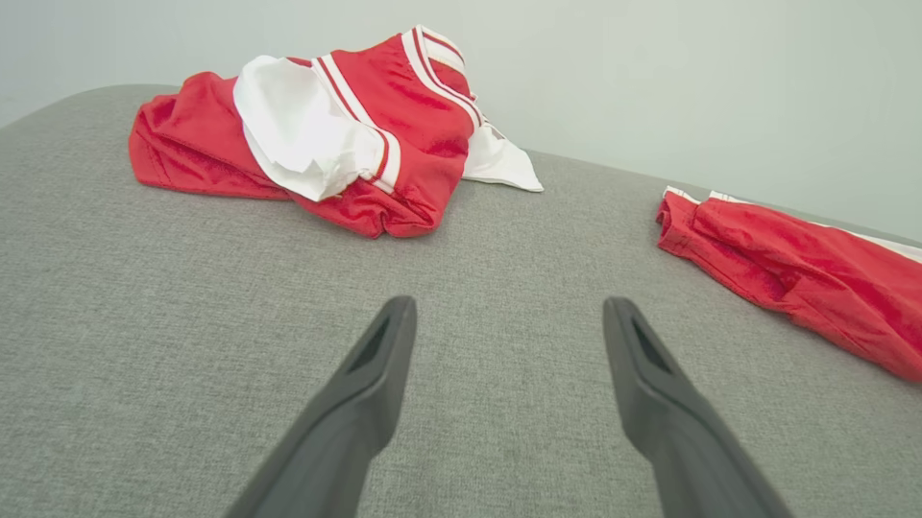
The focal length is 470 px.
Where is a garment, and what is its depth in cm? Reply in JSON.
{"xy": [351, 131], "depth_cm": 27.4}
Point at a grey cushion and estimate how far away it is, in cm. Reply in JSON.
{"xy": [124, 318], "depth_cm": 20.7}
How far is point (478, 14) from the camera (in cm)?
53.5
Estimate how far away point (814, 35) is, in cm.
56.3
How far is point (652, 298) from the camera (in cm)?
30.2
